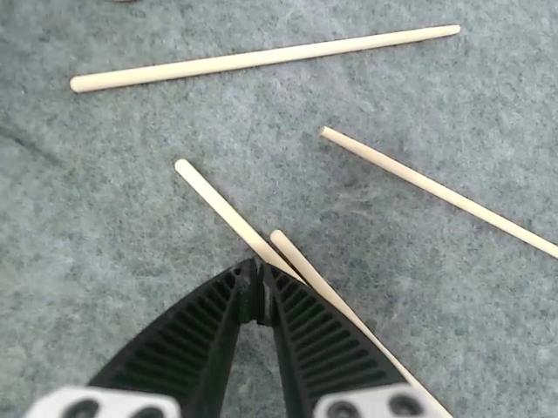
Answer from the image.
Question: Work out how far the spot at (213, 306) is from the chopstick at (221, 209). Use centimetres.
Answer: Approximately 5.5 cm.

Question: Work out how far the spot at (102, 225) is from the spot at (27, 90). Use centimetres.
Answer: Approximately 5.6 cm.

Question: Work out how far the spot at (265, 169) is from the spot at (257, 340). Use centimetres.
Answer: Approximately 7.0 cm.

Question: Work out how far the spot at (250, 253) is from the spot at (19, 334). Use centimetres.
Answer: Approximately 8.1 cm.

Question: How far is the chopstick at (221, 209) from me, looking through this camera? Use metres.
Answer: The depth is 0.154 m.

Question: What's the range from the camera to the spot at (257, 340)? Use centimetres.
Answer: Roughly 15.0 cm.

